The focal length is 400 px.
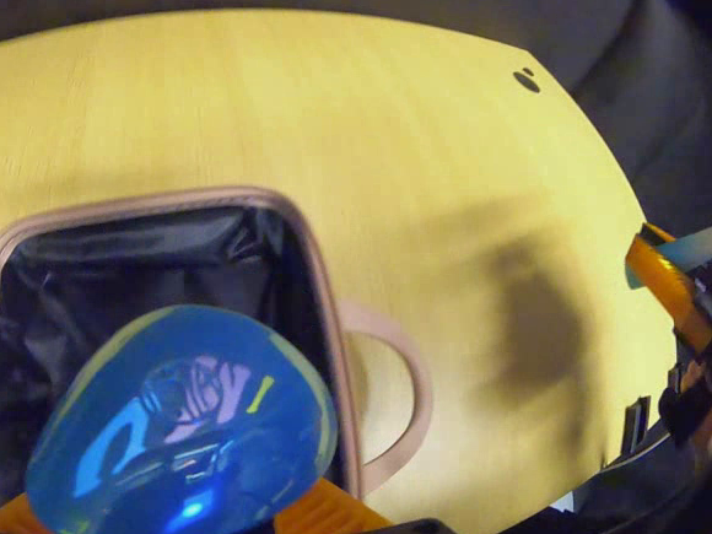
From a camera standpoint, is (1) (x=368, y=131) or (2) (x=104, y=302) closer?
(2) (x=104, y=302)

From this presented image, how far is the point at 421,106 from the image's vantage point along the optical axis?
442 mm

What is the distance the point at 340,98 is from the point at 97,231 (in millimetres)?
304

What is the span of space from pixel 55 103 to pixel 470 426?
530 millimetres

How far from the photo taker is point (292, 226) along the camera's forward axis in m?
0.25

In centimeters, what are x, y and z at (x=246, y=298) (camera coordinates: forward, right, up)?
(26.2, -7.4, -2.5)

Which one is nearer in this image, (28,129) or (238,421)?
(238,421)

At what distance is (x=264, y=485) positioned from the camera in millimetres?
82

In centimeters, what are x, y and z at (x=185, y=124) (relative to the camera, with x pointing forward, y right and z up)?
(32.9, -15.0, 15.6)

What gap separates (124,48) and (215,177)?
9.87 inches

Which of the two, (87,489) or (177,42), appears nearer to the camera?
(87,489)

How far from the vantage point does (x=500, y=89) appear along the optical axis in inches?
21.05

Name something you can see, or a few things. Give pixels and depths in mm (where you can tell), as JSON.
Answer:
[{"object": "tube", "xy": [688, 248]}, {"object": "tabletop", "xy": [258, 104], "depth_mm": 364}, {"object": "blue bottle", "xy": [182, 430], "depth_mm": 75}]

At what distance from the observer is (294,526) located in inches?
3.27

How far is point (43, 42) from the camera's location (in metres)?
0.32

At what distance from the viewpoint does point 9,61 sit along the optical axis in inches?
11.44

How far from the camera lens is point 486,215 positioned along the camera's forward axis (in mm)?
400

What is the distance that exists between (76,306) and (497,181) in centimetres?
43.9
